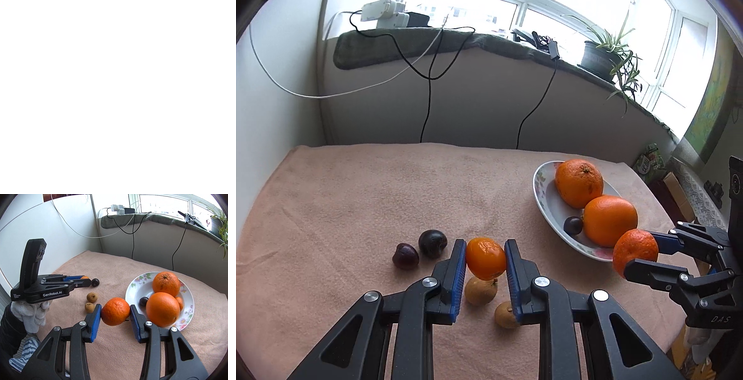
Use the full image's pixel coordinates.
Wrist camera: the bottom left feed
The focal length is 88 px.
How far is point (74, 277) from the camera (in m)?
0.19
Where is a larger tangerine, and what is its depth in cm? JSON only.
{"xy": [115, 311], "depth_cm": 9.9}
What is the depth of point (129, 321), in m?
0.18
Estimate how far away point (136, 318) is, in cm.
8.6
